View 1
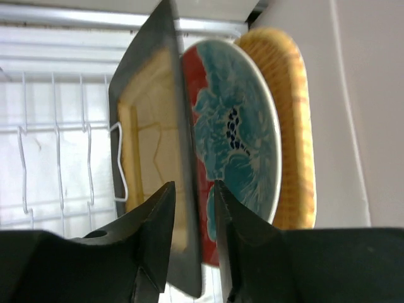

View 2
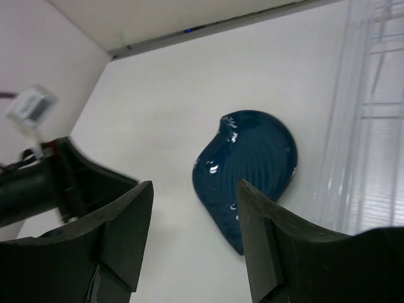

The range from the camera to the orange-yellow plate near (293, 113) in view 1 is 173 mm.
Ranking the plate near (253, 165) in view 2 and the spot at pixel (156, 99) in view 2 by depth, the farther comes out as the spot at pixel (156, 99) in view 2.
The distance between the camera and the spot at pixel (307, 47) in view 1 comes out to 337 mm.
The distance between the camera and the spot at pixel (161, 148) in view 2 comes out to 507 mm.
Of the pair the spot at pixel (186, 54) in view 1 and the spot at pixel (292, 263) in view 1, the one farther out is the spot at pixel (186, 54) in view 1.
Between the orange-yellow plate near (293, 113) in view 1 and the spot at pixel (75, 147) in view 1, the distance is 276 mm.
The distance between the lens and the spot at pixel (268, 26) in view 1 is 408 mm.
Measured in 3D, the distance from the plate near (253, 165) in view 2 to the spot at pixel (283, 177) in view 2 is 52 mm.
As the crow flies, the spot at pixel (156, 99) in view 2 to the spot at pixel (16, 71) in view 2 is 421 mm.
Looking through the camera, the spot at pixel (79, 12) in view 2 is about 736 mm away.
